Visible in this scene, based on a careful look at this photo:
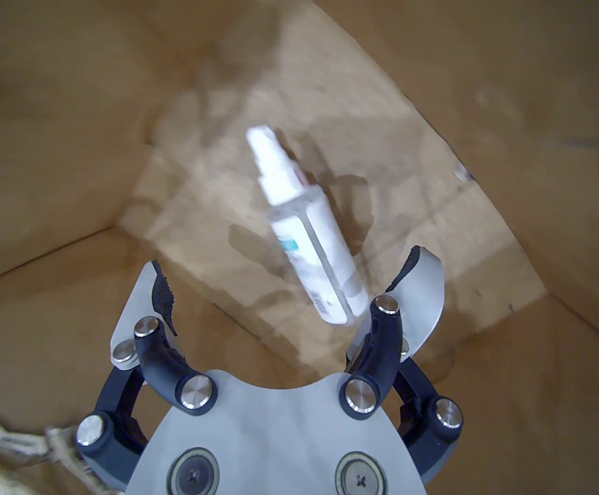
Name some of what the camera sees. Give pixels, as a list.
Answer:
- white spray bottle (308, 235)

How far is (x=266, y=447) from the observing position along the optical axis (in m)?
0.07

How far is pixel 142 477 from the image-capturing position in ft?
0.22

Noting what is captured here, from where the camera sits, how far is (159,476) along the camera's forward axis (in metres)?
0.07

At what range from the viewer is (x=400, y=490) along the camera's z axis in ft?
0.21
